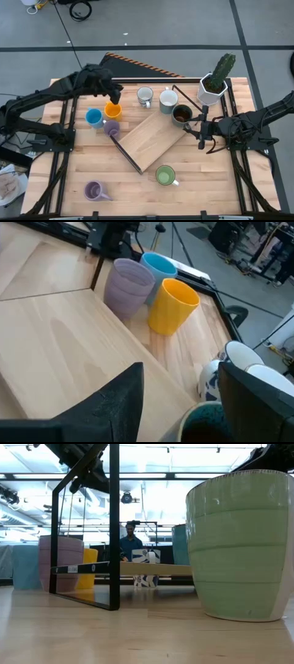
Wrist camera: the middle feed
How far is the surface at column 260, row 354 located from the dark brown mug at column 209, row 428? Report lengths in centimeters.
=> Estimated: 257.2 cm.
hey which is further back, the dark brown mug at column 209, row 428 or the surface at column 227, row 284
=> The surface at column 227, row 284 is farther.
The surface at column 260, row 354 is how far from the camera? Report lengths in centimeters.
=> Maybe 248.8 cm.
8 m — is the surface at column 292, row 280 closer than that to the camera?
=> yes
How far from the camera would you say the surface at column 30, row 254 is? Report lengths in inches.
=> 20.6 in from the camera.
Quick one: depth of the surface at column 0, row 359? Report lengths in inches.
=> Roughly 11.0 in from the viewpoint.
